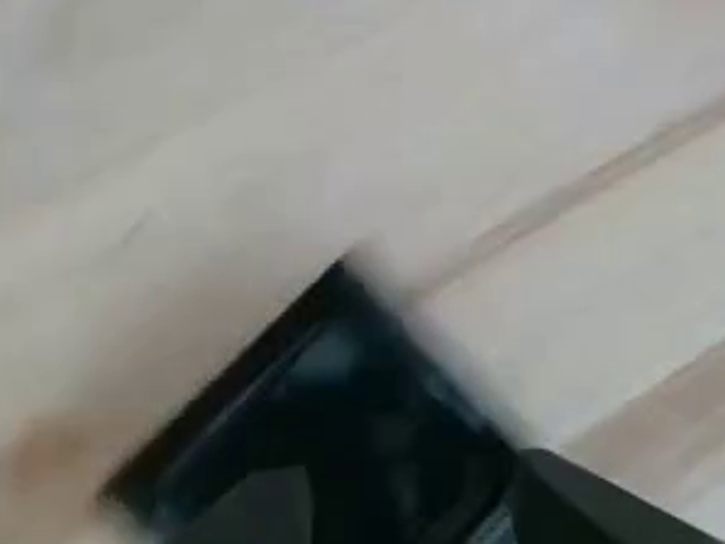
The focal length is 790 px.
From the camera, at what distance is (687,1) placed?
17.8 cm

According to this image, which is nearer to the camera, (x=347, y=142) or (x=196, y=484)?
(x=196, y=484)

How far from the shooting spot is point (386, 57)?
0.533 ft

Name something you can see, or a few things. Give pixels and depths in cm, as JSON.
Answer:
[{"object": "black square mini plate", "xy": [362, 420], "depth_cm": 13.6}]

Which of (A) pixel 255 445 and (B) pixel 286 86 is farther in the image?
(B) pixel 286 86

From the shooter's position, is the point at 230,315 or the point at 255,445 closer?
the point at 255,445

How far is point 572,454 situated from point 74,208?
0.111 metres

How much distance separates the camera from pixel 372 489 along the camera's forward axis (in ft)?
0.440

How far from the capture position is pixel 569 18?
17.2 centimetres

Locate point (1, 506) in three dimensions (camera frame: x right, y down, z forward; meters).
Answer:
(-0.067, 0.043, 0.140)

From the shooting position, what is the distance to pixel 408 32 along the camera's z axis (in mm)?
164

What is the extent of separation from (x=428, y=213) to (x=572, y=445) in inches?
2.24

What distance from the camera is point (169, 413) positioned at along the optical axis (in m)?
0.148

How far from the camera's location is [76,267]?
146 mm

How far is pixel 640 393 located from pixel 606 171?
0.048m

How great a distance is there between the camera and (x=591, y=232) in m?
0.169

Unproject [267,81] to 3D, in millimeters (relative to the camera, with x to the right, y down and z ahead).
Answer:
(-19, -37, 157)

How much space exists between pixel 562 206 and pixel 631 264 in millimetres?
20
